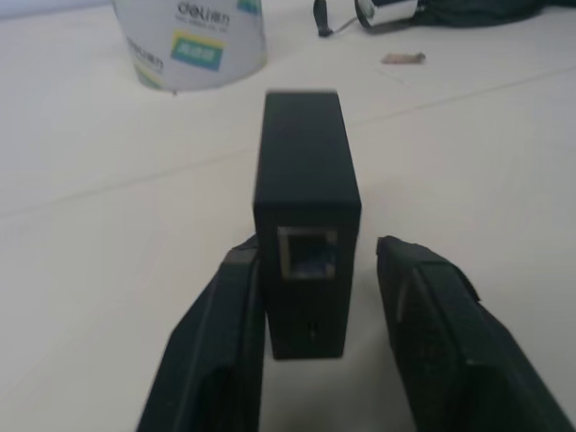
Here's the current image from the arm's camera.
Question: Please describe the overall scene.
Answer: A black rectangular block stands upright on a pale surface between two dark gripper fingers. Behind it are a white roll-shaped object bearing "deli" branding, a small brownish scrap, and some dark equipment near the top edge.

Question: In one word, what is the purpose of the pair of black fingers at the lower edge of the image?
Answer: Gripping

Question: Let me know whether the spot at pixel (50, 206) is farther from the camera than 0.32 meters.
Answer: no

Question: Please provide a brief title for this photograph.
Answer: Black Box Between Gripper Fingers

